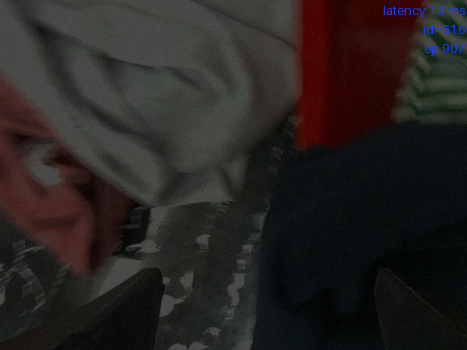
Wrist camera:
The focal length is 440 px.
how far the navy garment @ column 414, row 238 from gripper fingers approximately 0.056 m
